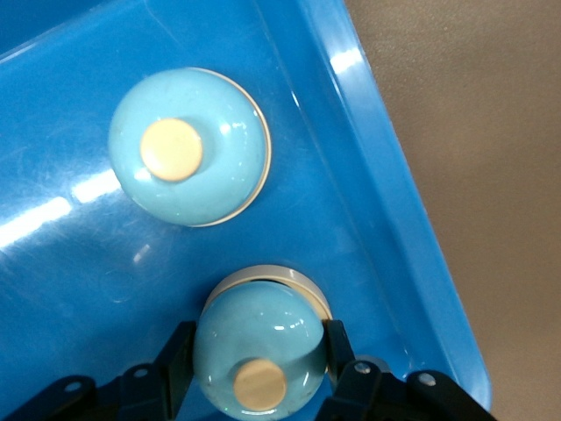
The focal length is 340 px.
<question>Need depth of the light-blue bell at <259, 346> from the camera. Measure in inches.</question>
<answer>5.0 in</answer>
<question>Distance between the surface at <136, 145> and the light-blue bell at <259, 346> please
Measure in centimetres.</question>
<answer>8.4 cm</answer>
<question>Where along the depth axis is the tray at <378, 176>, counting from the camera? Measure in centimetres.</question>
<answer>12.4 cm</answer>
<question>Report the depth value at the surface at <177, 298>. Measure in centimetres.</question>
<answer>16.3 cm</answer>
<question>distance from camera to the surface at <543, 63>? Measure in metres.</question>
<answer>0.148 m</answer>
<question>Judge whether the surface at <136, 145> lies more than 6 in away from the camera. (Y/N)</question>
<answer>N</answer>
